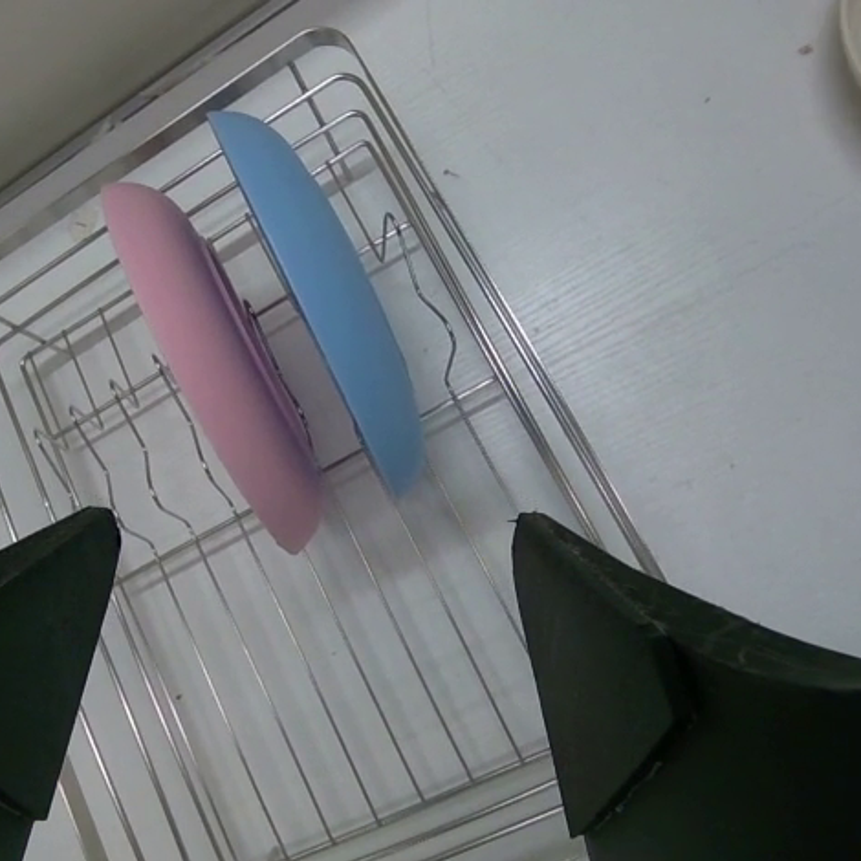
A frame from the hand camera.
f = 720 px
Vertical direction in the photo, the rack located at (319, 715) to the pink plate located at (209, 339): up.
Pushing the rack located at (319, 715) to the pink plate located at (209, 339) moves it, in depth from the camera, closer
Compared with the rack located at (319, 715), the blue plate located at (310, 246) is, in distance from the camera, closer.
